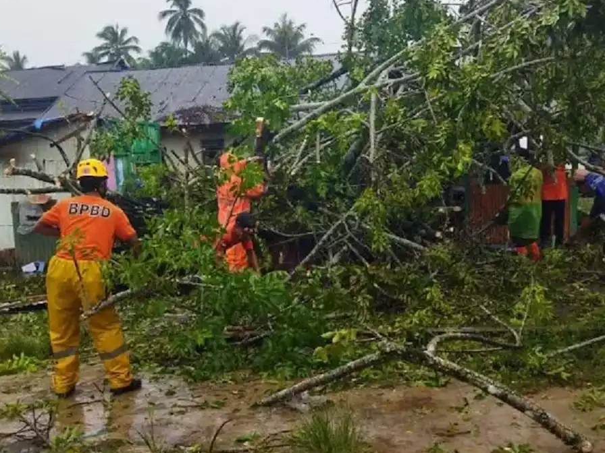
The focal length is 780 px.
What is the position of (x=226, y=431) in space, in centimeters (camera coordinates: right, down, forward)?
(-42, 113, 427)

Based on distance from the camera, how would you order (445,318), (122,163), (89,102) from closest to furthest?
(445,318)
(122,163)
(89,102)

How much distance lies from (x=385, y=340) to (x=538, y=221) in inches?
170

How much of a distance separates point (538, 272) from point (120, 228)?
358cm

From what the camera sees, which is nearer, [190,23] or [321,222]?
[321,222]

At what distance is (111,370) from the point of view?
5003 millimetres

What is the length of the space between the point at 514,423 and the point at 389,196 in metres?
2.36

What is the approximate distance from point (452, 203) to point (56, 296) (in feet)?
18.2

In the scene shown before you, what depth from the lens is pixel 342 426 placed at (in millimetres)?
3624

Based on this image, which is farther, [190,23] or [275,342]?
[190,23]

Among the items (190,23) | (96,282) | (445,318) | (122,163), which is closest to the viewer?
(96,282)

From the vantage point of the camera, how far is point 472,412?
14.4ft

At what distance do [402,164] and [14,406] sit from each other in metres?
3.80

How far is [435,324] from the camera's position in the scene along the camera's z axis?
19.6 feet

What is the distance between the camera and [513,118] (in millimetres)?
6561

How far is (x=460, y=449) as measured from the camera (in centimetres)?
387

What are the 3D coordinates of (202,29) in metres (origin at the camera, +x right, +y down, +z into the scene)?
(-6.24, -12.30, 48.29)

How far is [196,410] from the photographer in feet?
15.3

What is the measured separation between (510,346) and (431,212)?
234 centimetres

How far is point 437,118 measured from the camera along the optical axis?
21.4 feet

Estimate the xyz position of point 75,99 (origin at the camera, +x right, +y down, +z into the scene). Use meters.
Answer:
(-5.92, -3.32, 20.17)

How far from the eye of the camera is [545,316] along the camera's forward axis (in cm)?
561
